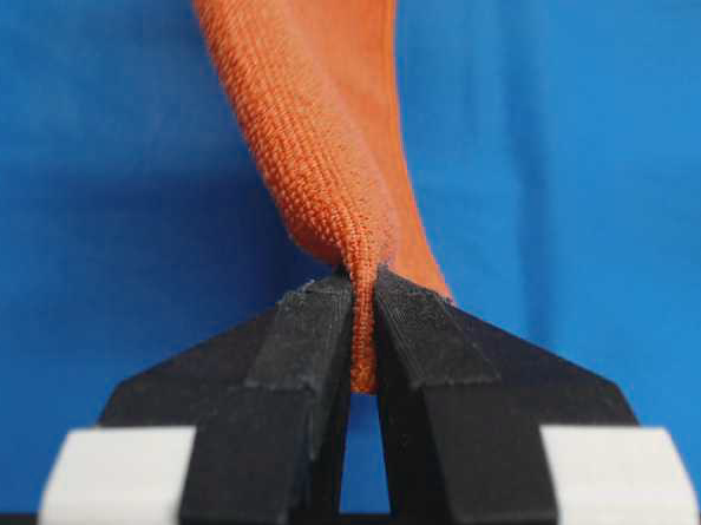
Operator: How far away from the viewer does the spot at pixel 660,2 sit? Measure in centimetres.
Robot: 36.6
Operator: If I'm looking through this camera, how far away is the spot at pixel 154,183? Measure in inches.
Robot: 12.8
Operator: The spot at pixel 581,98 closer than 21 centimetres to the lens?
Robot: no
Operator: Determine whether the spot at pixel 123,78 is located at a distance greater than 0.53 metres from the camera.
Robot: no
